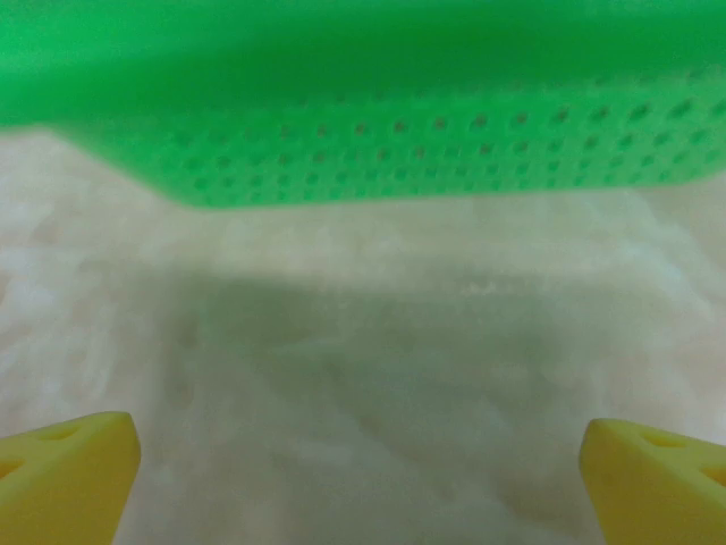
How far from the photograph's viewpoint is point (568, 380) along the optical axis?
0.12 meters

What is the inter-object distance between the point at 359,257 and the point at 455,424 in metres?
0.06

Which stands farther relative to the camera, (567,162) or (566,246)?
(566,246)

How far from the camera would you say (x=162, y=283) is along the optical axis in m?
0.14

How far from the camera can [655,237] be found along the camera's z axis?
0.13m

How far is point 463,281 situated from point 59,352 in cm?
12.8

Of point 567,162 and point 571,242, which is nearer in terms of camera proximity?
point 567,162

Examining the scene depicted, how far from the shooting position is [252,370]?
13.1 cm

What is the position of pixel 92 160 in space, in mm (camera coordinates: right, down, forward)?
(-98, -43, 165)

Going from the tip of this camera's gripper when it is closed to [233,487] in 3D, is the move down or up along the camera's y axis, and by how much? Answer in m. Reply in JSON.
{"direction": "down", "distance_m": 0.023}

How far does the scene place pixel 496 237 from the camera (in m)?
0.14

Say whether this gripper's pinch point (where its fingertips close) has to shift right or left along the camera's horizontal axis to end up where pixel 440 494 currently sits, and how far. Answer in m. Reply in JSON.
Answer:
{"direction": "right", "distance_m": 0.021}

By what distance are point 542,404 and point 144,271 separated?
0.13 metres

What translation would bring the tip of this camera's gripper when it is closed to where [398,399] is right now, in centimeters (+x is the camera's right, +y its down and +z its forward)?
(1.1, 0.0, 3.0)

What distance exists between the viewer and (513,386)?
122mm

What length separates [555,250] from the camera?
5.28 inches

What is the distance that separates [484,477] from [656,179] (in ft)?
0.32

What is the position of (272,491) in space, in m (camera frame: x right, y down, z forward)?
(-0.022, 0.057, 0.119)

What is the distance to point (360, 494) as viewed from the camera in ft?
0.38

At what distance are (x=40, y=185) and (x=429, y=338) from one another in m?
0.15

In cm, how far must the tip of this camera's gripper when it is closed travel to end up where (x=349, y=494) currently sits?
3.3

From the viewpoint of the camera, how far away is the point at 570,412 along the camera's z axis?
0.12 metres

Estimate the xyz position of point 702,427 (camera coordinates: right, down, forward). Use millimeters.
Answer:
(89, 39, 114)

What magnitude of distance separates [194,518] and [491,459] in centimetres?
8.1

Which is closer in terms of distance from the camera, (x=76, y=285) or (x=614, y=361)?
(x=614, y=361)
